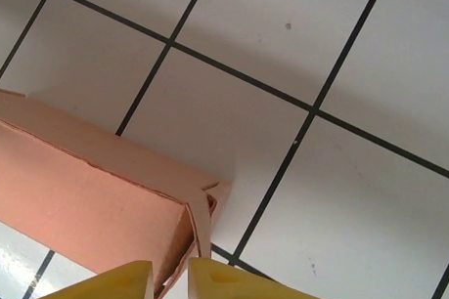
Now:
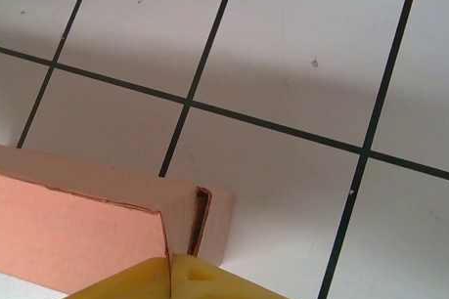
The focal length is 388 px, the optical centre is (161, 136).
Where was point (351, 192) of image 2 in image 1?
[295, 142]
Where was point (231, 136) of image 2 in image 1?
[202, 79]
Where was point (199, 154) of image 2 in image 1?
[171, 90]
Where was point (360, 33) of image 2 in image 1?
[333, 6]
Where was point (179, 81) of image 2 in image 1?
[165, 22]
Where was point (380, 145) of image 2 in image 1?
[327, 107]
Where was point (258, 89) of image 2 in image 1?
[234, 41]
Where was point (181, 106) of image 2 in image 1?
[163, 44]
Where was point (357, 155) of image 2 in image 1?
[307, 112]
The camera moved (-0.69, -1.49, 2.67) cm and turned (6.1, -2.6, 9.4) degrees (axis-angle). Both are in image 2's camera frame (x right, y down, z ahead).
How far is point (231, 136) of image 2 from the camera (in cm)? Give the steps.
Match in image 1: (202, 79)
Lens distortion: small
Without the rotation = (202, 79) rotated by (-6.1, 2.6, -9.4) degrees = (213, 113)
Disparity in y = 113 - 136 = -23 px
Pixels from centre = 113 - 136 = -23 px
Depth = (focal length × move down - pixels from centre × move ahead) / disparity = (388 × (-1.49) - (-23) × 2.67) / (-23) = (-578.12 - (-61.41)) / (-23) = -516.71 / (-23) = 22.5 cm
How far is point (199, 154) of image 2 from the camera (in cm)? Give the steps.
Match in image 1: (171, 90)
Lens distortion: small
Without the rotation = (171, 90) rotated by (-6.1, 2.6, -9.4) degrees = (184, 129)
Disparity in y = 129 - 154 = -25 px
Pixels from centre = 129 - 136 = -7 px
Depth = (focal length × move down - pixels from centre × move ahead) / disparity = (388 × (-1.49) - (-7) × 2.67) / (-25) = (-578.12 - (-18.69)) / (-25) = -559.43 / (-25) = 22.4 cm
